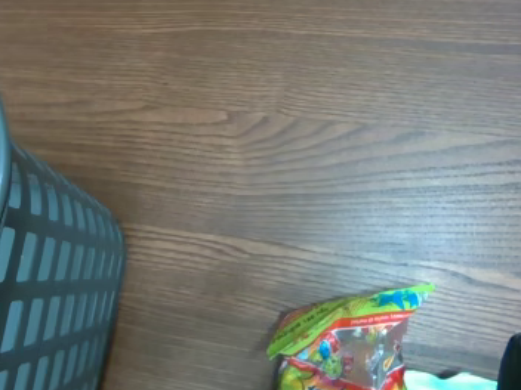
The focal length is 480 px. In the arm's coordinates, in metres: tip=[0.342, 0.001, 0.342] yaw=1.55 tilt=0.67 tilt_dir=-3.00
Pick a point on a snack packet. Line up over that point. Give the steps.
Snack packet: pixel (336, 340)
Where the gripper would land: (284, 307)
Offset right in the picture ≈ 0.043 m
Offset up in the picture ≈ -0.024 m
Picture right, in the arm's axes = (cos(yaw), sin(yaw)) = (cos(1.55), sin(1.55)) = (0.021, 1.000)
Picture up, in the arm's axes = (-sin(yaw), cos(yaw)) = (-1.000, 0.021)
Move = offset right · picture right + offset up · picture up = 0.043 · (0.021, 1.000) + (-0.024) · (-1.000, 0.021) = (0.025, 0.042) m
New position = tip + move = (0.342, 0.001) + (0.025, 0.042) = (0.367, 0.043) m
Distance to move = √(0.025² + 0.042²) = 0.049 m
Already lined up (within 0.02 m)? 0.049 ≥ 0.02, so no
